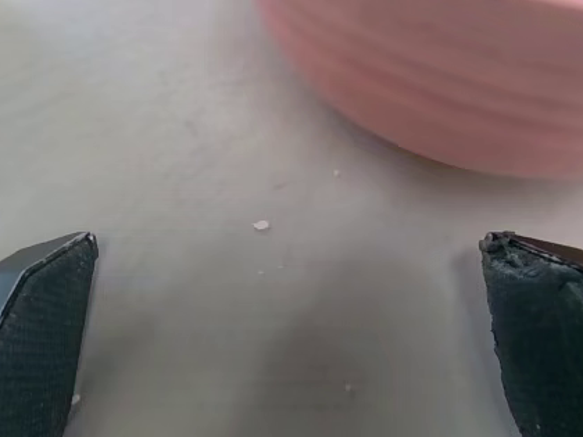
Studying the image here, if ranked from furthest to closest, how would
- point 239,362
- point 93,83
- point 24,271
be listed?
1. point 93,83
2. point 239,362
3. point 24,271

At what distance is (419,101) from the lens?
10.7 centimetres

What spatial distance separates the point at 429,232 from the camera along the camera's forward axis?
11.4 centimetres

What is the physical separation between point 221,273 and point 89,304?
0.99 inches

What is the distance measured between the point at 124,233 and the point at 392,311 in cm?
5.4

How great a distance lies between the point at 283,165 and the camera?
0.123m

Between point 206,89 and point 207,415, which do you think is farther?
point 206,89

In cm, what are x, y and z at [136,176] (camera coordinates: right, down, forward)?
(-3.4, -0.9, 11.8)

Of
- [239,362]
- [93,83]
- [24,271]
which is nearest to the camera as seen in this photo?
[24,271]

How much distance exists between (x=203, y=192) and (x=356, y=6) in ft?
0.163

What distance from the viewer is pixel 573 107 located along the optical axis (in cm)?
9.1

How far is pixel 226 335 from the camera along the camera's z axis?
0.318ft

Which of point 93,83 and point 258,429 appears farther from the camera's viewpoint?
point 93,83

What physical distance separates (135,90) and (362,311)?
0.080 metres

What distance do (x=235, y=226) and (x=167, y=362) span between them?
32 mm

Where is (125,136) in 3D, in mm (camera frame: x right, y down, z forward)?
(-39, -19, 125)

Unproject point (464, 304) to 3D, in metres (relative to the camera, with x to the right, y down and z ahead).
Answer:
(0.032, 0.016, 0.105)

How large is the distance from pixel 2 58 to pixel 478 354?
136mm

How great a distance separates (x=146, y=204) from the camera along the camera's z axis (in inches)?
4.45

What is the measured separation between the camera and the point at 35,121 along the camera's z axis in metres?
0.126

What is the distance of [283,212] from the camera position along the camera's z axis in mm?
115

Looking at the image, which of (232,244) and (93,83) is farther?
(93,83)

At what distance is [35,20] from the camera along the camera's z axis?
0.153 m
